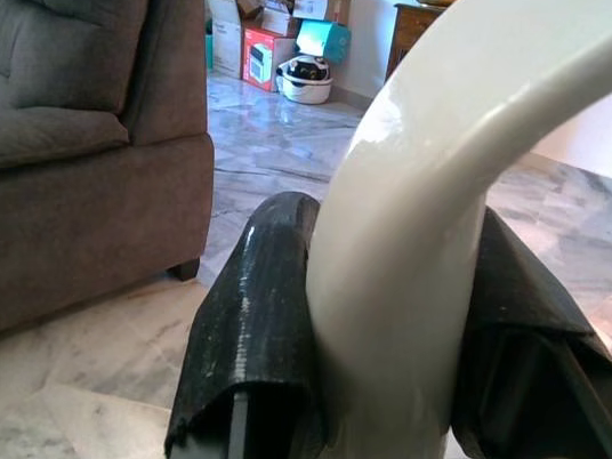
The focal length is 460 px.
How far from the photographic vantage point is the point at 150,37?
91.3 cm

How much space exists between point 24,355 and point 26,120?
0.515 metres

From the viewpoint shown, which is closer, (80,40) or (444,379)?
(444,379)

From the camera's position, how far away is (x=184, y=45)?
942 millimetres

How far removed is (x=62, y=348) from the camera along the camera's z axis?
3.424ft

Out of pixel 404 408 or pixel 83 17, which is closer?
pixel 404 408

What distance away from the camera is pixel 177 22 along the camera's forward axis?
920mm

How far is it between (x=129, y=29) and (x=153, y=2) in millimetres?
75

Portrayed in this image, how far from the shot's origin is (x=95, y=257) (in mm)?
1000

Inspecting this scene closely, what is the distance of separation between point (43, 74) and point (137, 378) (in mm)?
649

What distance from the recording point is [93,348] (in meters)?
1.051

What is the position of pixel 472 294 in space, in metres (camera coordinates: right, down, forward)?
(0.023, 0.009, 0.065)

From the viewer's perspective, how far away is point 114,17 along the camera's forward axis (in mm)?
862

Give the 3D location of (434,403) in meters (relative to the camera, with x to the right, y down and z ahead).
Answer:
(0.018, 0.024, 0.065)

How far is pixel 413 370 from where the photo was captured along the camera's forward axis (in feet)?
0.199

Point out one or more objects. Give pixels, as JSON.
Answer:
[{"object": "cream dustpan handle", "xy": [424, 247]}]

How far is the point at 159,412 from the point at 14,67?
80.4 centimetres

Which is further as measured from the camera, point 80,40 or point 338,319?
point 80,40
